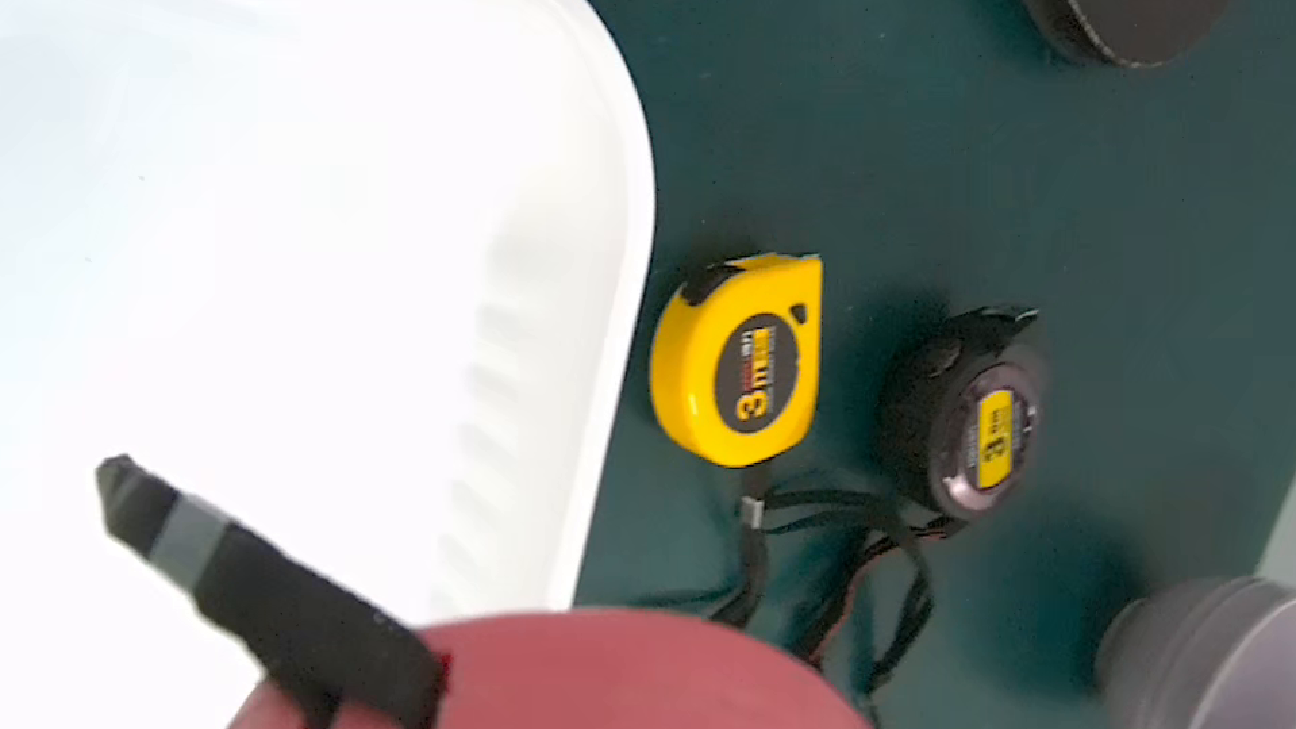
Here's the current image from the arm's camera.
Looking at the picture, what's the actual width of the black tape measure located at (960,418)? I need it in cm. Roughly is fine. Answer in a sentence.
The width of the black tape measure located at (960,418) is 6 centimeters.
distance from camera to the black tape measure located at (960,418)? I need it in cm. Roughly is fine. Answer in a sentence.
The distance from the camera to the black tape measure located at (960,418) comes out to 30 centimeters.
